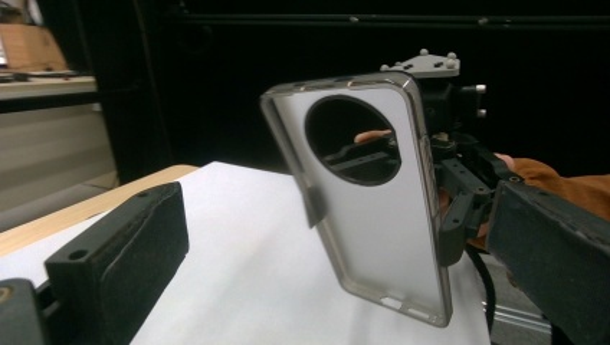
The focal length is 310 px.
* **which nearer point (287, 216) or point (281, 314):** point (281, 314)
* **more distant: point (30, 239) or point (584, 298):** point (30, 239)
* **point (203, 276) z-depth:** 33.6 cm
